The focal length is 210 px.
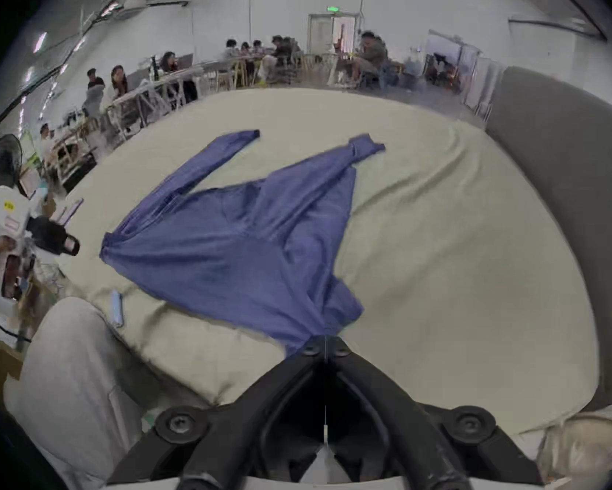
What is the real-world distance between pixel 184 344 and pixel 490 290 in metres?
0.451

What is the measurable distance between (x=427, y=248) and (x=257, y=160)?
413 mm

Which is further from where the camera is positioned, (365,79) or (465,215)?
(365,79)

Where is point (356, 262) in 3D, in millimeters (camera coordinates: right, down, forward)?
(70, 25, 285)

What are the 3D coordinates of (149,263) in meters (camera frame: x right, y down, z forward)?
(-0.283, 0.033, 0.310)

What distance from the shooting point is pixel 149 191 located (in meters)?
0.461

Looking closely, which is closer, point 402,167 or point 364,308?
point 364,308

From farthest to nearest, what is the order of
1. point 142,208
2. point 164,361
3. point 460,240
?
point 142,208, point 460,240, point 164,361

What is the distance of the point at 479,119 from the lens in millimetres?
2346

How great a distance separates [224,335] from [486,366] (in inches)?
13.64

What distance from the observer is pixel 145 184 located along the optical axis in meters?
0.488

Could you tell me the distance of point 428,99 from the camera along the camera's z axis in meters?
2.814

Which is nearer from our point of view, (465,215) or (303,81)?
(465,215)

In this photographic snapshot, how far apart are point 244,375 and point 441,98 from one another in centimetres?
518.3

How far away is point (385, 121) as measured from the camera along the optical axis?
0.600 meters

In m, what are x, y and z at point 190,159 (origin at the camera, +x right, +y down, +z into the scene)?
(-0.344, -0.247, 0.527)

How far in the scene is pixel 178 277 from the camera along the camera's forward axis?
295mm

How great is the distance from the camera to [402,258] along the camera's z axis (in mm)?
280

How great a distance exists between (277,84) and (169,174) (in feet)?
14.492

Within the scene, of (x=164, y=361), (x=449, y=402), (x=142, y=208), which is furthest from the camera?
(x=142, y=208)

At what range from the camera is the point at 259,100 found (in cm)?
88.3

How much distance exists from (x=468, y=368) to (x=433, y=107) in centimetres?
373.5

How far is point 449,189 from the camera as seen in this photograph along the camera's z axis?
1.204 ft
